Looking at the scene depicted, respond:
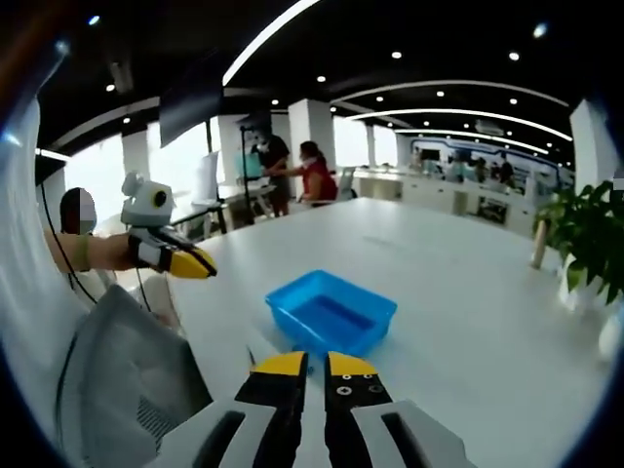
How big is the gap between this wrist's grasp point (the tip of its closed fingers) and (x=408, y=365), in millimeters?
188

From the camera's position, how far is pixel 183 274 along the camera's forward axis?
20.1cm

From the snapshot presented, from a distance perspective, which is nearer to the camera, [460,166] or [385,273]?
[385,273]

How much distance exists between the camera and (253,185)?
2.45 metres

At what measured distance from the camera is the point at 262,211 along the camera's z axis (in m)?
2.64

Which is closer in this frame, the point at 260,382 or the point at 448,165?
the point at 260,382

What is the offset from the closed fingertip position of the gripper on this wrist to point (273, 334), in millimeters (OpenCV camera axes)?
(-69, 73, 183)

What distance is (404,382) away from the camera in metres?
0.21

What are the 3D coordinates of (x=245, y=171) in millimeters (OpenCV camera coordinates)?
(-697, -809, 1896)

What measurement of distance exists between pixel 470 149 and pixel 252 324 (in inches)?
244.21

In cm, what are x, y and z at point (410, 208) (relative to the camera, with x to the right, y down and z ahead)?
(53.3, -23.6, 103.2)

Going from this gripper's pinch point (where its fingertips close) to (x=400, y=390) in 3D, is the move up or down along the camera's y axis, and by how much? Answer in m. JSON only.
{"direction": "down", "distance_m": 0.111}

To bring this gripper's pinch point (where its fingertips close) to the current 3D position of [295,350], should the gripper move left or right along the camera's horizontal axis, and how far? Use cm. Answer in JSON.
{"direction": "left", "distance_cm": 3.1}

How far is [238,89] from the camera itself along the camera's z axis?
8.854 feet

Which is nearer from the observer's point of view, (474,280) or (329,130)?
(474,280)

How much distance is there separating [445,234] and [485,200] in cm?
436.6

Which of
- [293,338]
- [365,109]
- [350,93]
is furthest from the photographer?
[365,109]

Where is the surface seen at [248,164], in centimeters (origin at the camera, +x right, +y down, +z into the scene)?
(-67.0, -88.2, 189.1)

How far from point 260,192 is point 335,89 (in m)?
2.78

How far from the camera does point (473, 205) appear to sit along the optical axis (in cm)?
316.0

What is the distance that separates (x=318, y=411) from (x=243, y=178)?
2114 mm

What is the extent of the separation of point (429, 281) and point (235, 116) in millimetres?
4830

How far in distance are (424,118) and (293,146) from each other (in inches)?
151.36

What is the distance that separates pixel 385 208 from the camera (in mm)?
1039

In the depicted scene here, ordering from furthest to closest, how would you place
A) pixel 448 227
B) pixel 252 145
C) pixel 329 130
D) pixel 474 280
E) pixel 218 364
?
pixel 329 130, pixel 252 145, pixel 448 227, pixel 474 280, pixel 218 364

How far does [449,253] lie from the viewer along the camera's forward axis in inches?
20.35

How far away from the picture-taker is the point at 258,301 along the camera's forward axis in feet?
1.28
